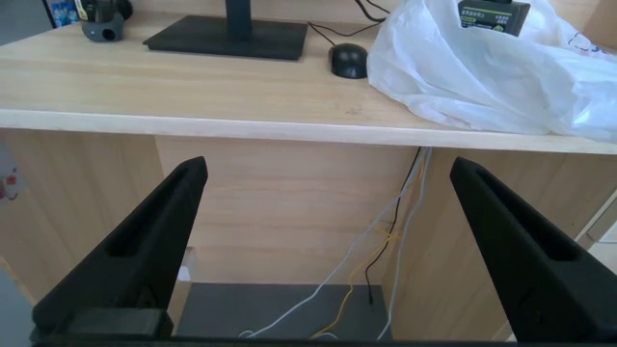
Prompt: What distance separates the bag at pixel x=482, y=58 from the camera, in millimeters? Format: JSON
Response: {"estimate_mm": 267}

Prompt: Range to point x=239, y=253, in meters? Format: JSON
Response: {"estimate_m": 1.103}

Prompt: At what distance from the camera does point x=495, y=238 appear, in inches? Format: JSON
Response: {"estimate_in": 4.0}

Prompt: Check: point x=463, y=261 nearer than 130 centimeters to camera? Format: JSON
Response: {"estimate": true}

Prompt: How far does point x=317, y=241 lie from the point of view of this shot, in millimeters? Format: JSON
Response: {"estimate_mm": 1057}

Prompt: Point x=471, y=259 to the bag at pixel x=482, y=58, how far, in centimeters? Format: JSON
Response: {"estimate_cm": 49.7}

